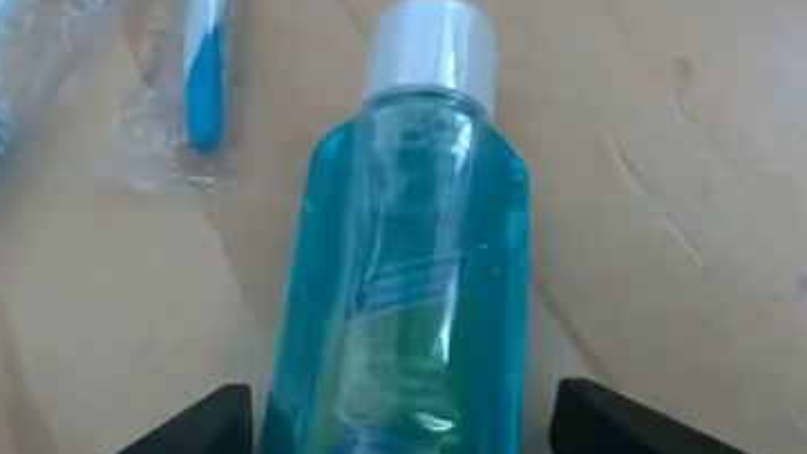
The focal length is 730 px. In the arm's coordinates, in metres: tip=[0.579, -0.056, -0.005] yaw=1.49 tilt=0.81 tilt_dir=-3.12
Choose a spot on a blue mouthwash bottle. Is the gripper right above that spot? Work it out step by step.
Blue mouthwash bottle: pixel (390, 356)
Spot straight below the gripper: (415, 408)
Error right in the picture ≈ -0.003 m
Error up in the picture ≈ 0.003 m
Picture right, in the arm's axes = (cos(yaw), sin(yaw)) = (cos(1.49), sin(1.49)) = (0.081, 0.997)
Picture up, in the arm's axes = (-sin(yaw), cos(yaw)) = (-0.997, 0.081)
Move = error right × picture right + error up × picture up = -0.003 × (0.081, 0.997) + 0.003 × (-0.997, 0.081) = (-0.003, -0.003) m
Target = tip + move = (0.579, -0.056) + (-0.003, -0.003) = (0.576, -0.059) m
Distance to move = √((-0.003)² + (-0.003)²) = 0.004 m
Lined up (within 0.02 m)? 0.004 < 0.02, so yes
